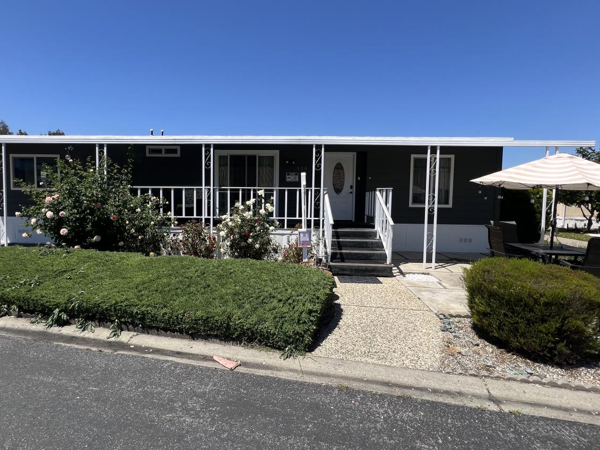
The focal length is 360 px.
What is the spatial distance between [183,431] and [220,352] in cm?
126

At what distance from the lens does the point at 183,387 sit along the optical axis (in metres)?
2.98

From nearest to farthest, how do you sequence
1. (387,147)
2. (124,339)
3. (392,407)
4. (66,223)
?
(392,407), (124,339), (66,223), (387,147)

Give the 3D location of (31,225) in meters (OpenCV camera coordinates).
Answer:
(-5.46, 0.00, 6.81)

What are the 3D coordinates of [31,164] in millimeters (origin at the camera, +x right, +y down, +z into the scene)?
(-8072, -1825, 10013)

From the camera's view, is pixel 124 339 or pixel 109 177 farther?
pixel 109 177

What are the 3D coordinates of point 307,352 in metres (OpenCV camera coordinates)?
(0.06, 1.32, 3.74)

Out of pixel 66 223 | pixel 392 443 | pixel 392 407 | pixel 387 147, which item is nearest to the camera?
pixel 392 443

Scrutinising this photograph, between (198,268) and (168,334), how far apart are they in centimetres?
136

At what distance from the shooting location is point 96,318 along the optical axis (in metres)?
4.23

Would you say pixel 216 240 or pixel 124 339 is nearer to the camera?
pixel 124 339

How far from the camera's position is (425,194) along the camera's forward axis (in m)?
9.25

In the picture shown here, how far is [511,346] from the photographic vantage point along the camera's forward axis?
12.7 ft

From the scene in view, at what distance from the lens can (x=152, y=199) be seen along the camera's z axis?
7.48m

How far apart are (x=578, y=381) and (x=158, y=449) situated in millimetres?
3565

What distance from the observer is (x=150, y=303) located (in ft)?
13.6

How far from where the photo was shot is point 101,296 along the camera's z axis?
169 inches

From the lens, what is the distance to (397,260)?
28.9ft

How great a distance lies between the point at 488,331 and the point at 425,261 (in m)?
4.44

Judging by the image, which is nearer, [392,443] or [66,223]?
[392,443]

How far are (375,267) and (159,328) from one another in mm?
4397

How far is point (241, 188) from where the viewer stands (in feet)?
27.5

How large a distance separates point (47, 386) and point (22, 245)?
27.5 feet
